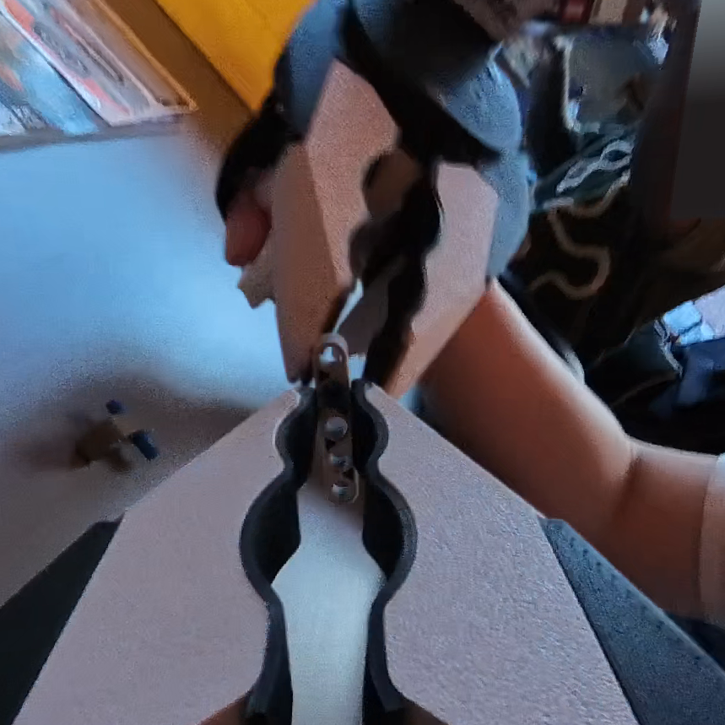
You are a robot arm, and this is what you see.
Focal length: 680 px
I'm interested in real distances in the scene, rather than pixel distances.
The Euclidean distance from pixel (684, 267) to pixel (191, 716) measures 114.9 cm.
Pixel (191, 716) is at a depth of 6.4 cm.
Pixel (435, 32) appears at a camera distance of 24.8 cm.
The segment joining pixel (272, 150) and pixel (527, 361) has a length of 22.0 cm.
Out of pixel (272, 150) and pixel (684, 267), the one further from the camera is pixel (684, 267).
